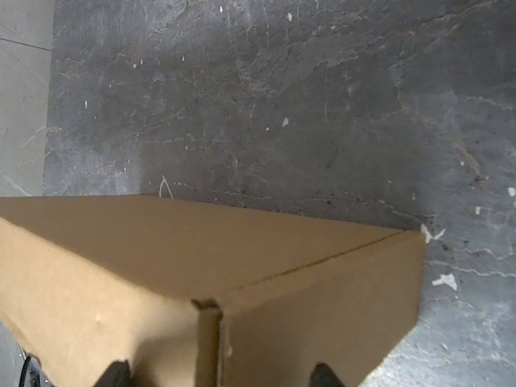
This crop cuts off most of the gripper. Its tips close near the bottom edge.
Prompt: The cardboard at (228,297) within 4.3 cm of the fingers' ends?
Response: Yes

